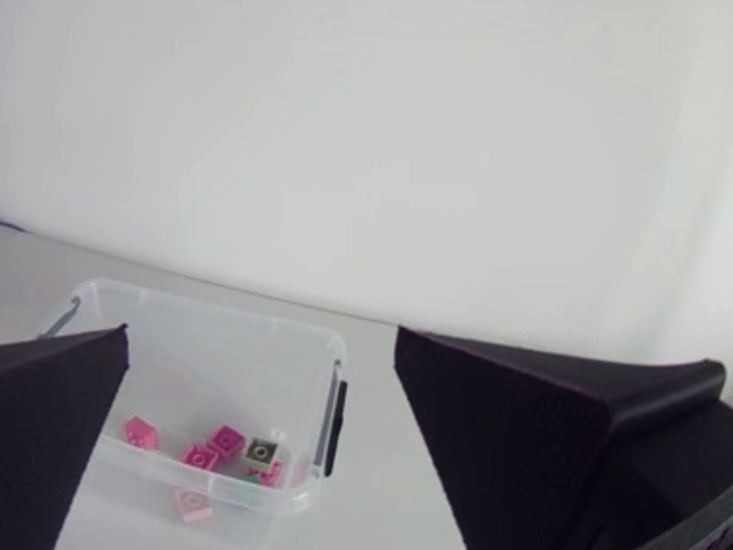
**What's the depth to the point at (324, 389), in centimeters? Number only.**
38.9

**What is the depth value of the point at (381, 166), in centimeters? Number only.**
61.5

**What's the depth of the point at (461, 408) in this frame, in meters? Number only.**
0.094

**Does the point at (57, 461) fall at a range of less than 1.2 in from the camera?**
no

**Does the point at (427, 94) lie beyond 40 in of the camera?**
no

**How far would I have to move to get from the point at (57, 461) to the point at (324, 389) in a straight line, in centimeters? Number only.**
32.9

